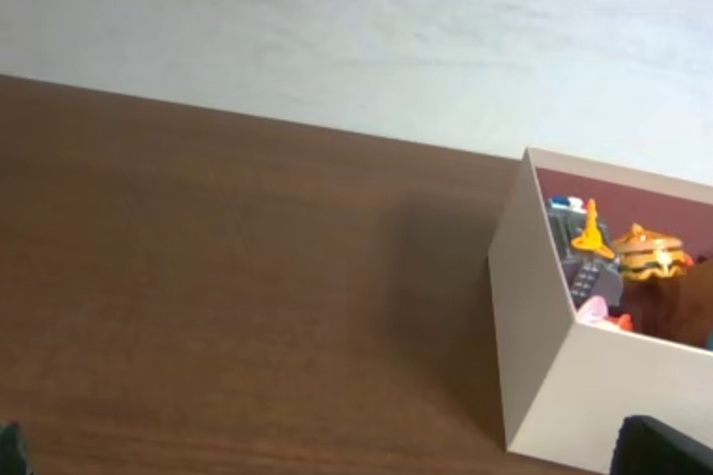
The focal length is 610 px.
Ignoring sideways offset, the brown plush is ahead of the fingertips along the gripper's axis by 236 mm.
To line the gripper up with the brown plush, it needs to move 209 mm right.
